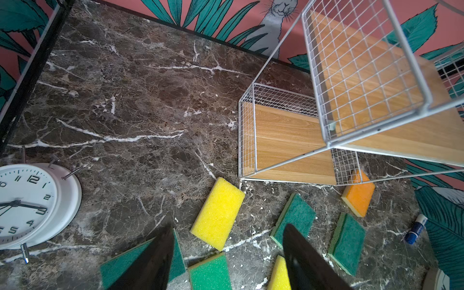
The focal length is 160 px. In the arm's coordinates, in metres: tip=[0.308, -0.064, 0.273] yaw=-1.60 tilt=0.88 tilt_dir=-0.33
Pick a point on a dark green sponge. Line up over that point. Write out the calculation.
Dark green sponge: at (113, 268)
Where the gripper would land: (181, 215)
Gap right in the picture ≈ -0.098 m
Gap up in the picture ≈ -0.069 m
Picture right, in the arm's axes = (cos(yaw), sin(yaw)) = (cos(-1.60), sin(-1.60)) = (-0.029, -1.000)
Picture up, in the arm's axes = (-sin(yaw), cos(yaw)) = (1.000, -0.029)
Move = gap right × picture right + gap up × picture up = -0.098 × (-0.029, -1.000) + (-0.069) × (1.000, -0.029) = (-0.066, 0.100) m
Goal = tip + move = (0.308, -0.064) + (-0.066, 0.100) = (0.242, 0.036) m
Distance to move = √((-0.066)² + 0.100²) = 0.120 m
Lined up before moving (within 0.02 m)? 0.120 ≥ 0.02, so no
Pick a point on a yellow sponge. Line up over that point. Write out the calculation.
Yellow sponge: at (211, 228)
Where the gripper would land: (181, 215)
Gap right in the picture ≈ 0.058 m
Gap up in the picture ≈ -0.022 m
Picture right, in the arm's axes = (cos(yaw), sin(yaw)) = (cos(-1.60), sin(-1.60)) = (-0.029, -1.000)
Picture up, in the arm's axes = (-sin(yaw), cos(yaw)) = (1.000, -0.029)
Move = gap right × picture right + gap up × picture up = 0.058 × (-0.029, -1.000) + (-0.022) × (1.000, -0.029) = (-0.024, -0.057) m
Goal = tip + move = (0.308, -0.064) + (-0.024, -0.057) = (0.284, -0.121) m
Distance to move = √((-0.024)² + (-0.057)²) = 0.062 m
Lined up before moving (within 0.02 m)? 0.062 ≥ 0.02, so no
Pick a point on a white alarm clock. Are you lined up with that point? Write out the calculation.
White alarm clock: at (41, 196)
Where the gripper would land: (181, 215)
Gap right in the picture ≈ -0.203 m
Gap up in the picture ≈ 0.028 m
Picture right, in the arm's axes = (cos(yaw), sin(yaw)) = (cos(-1.60), sin(-1.60)) = (-0.029, -1.000)
Picture up, in the arm's axes = (-sin(yaw), cos(yaw)) = (1.000, -0.029)
Move = gap right × picture right + gap up × picture up = -0.203 × (-0.029, -1.000) + 0.028 × (1.000, -0.029) = (0.034, 0.202) m
Goal = tip + move = (0.308, -0.064) + (0.034, 0.202) = (0.342, 0.138) m
Distance to move = √(0.034² + 0.202²) = 0.205 m
Lined up (within 0.02 m)? 0.205 ≥ 0.02, so no
